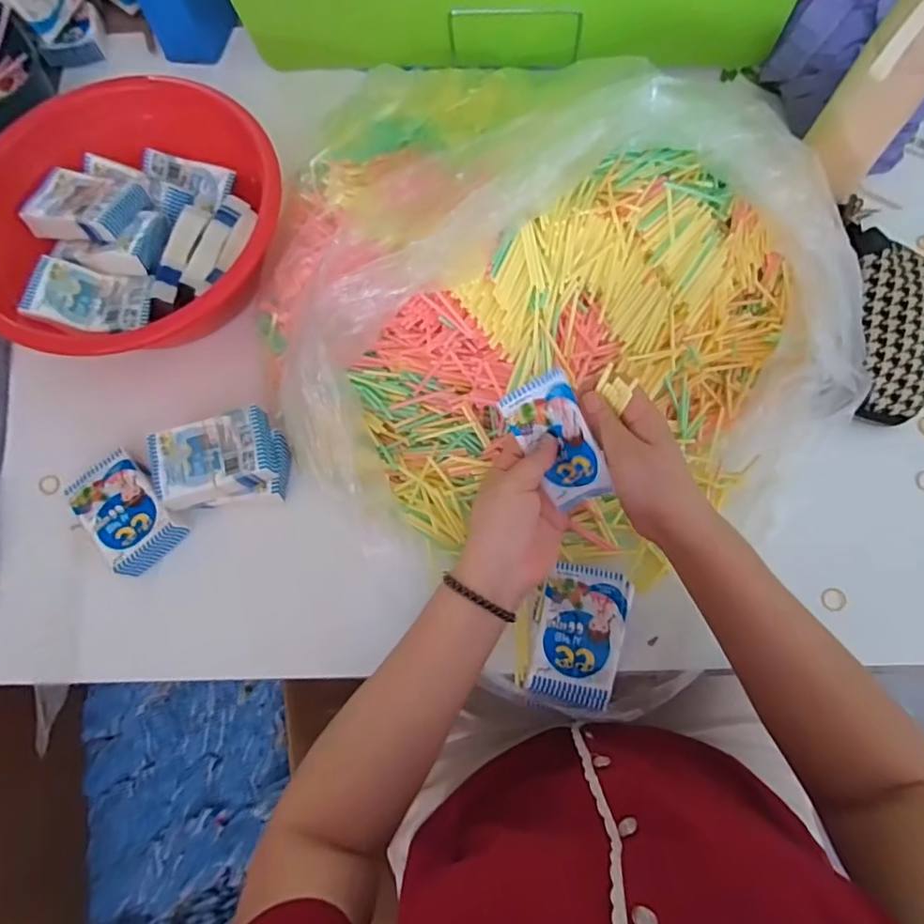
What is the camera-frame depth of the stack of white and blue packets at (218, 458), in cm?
49.7
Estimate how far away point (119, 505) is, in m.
0.493
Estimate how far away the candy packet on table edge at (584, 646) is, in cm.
46.9
